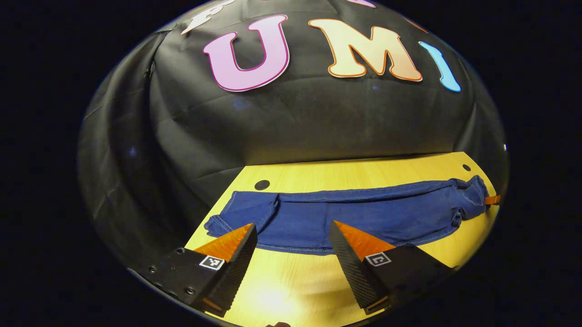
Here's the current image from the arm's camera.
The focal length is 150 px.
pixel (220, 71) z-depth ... 34 cm
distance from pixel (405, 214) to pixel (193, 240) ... 56 cm
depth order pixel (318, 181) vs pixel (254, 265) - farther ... pixel (318, 181)
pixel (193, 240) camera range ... 30 cm
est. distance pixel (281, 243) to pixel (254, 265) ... 9 cm
